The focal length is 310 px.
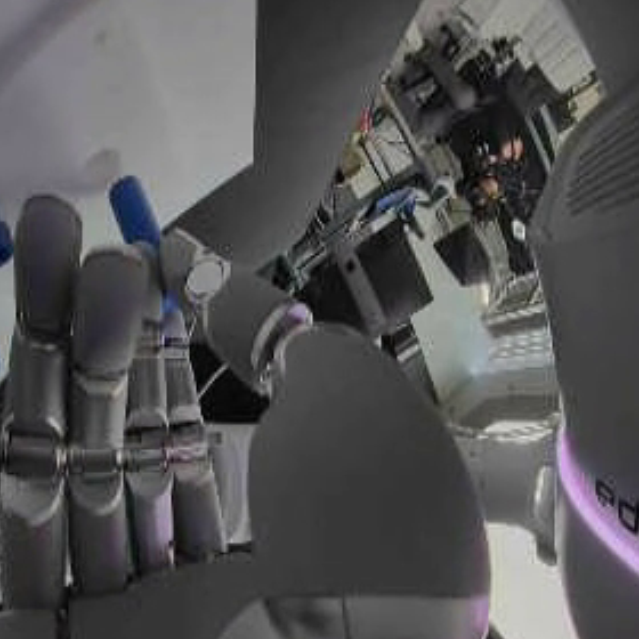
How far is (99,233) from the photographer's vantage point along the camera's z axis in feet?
0.454

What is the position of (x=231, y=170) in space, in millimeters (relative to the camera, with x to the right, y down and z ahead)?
(-56, -85, 201)

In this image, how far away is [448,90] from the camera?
1.790 m

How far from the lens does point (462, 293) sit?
3245 millimetres

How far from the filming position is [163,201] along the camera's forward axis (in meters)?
0.168

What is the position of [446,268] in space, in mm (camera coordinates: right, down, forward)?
(1361, -455, 3260)

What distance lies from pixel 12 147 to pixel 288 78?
0.476ft

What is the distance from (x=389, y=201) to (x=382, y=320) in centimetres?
37.3

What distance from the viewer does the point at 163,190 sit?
159 mm

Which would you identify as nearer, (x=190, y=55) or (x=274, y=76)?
(x=190, y=55)

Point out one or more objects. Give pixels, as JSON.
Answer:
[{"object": "blue peg", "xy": [135, 211]}]

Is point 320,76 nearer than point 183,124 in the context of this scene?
No

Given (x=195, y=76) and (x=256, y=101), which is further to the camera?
(x=256, y=101)

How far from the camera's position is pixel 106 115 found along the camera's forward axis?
0.287ft

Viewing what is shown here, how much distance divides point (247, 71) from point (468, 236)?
285.0 cm

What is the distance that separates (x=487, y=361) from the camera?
325.0cm

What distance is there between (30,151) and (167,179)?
3.42 inches

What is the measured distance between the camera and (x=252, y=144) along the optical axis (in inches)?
7.61
